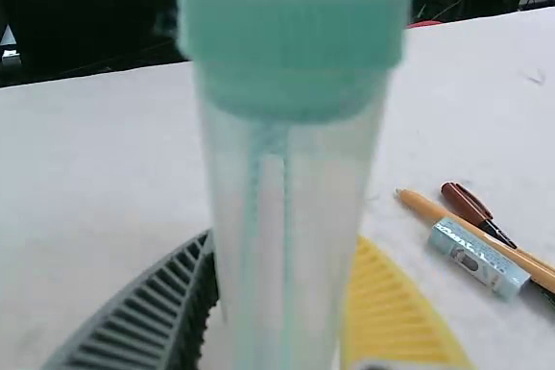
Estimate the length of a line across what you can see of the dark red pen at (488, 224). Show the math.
Real size ≈ 6.7 cm
Opposite edges: (441, 185), (516, 247)
Size in pixels = sqrt((516 - 441)^2 + (247 - 185)^2) = 97 px
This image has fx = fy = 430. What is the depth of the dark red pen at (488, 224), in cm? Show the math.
Depth = focal length * real size / size in pixels = 430 * 6.7 / 97 = 29.7 cm
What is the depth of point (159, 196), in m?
0.341
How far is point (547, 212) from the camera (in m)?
0.327
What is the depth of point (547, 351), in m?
0.244
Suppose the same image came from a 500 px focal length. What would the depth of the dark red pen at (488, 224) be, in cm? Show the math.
Depth = focal length * real size / size in pixels = 500 * 6.7 / 97 = 34.5 cm
